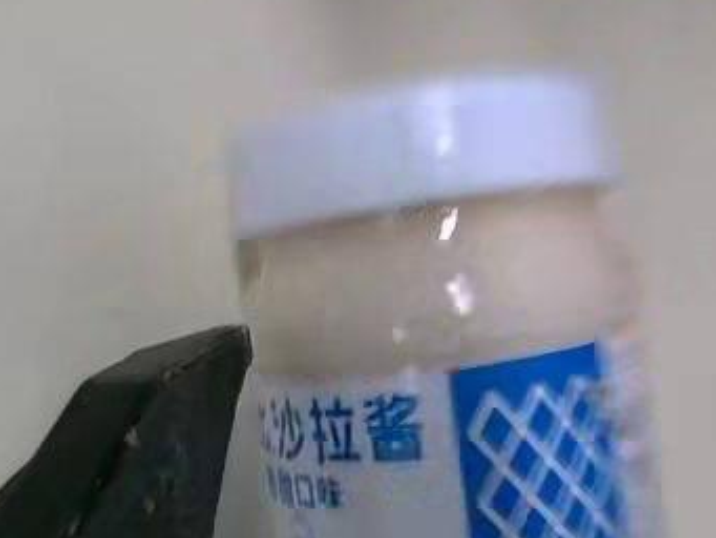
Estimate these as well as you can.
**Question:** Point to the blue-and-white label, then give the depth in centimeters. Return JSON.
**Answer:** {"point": [450, 463], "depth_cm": 9.4}

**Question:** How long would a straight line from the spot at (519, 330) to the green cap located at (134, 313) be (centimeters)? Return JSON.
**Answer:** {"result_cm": null}

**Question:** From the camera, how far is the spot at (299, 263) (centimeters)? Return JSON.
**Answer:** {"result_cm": 10.5}

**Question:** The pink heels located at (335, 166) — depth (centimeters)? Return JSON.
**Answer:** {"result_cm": null}

